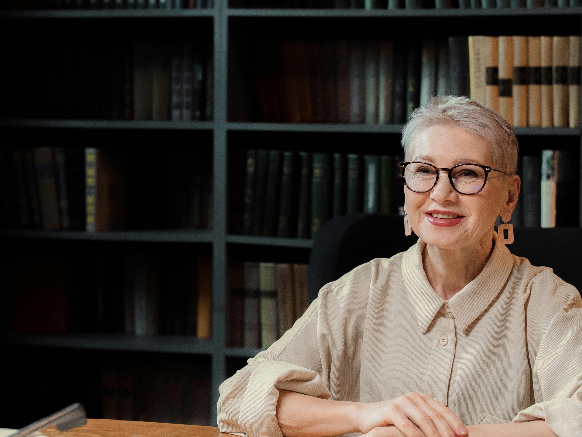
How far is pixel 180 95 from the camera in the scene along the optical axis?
10.1 ft

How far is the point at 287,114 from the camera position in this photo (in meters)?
3.01

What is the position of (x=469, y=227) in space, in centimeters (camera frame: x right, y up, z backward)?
(30, -2, -158)

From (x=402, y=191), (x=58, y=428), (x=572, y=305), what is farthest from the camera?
(x=402, y=191)

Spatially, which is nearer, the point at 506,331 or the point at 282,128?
the point at 506,331

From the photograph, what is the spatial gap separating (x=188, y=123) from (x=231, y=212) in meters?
0.30

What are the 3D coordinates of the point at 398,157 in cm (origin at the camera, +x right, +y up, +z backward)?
(34, 19, -292)

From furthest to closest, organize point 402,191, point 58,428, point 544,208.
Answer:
point 544,208 > point 402,191 > point 58,428

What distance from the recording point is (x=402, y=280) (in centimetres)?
167

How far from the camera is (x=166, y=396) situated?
3.16m

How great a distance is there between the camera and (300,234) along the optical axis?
292 cm

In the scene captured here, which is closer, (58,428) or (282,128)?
(58,428)

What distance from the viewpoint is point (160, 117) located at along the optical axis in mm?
3116

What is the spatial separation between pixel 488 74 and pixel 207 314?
46.3 inches

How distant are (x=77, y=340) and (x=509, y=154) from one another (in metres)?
1.86

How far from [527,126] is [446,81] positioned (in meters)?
0.29

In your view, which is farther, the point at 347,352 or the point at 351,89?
the point at 351,89

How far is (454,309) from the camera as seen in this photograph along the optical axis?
1.59 meters

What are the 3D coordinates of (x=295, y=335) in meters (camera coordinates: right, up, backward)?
(0.01, -0.20, -1.64)

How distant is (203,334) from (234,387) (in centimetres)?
163

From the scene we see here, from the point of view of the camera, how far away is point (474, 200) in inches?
62.2

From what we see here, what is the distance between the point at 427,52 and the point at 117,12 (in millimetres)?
956

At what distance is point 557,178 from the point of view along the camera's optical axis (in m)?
2.68
